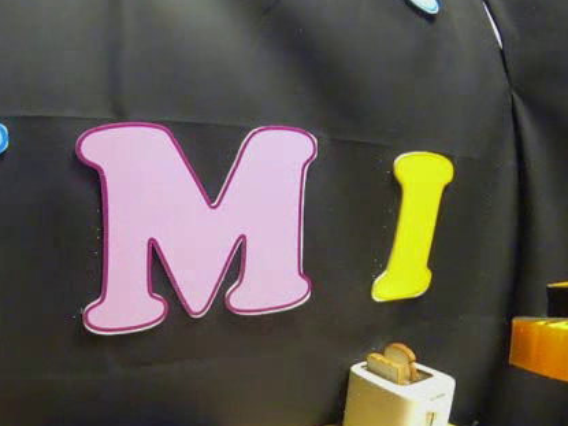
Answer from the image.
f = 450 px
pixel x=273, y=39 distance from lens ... 63.1 cm.
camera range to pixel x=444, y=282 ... 81.8 cm.
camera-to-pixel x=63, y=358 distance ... 47.7 cm.
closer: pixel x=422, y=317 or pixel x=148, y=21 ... Pixel x=148, y=21.
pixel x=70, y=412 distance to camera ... 49.6 cm.
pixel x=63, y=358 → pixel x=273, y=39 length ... 60.6 cm.
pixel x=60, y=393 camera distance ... 48.2 cm.
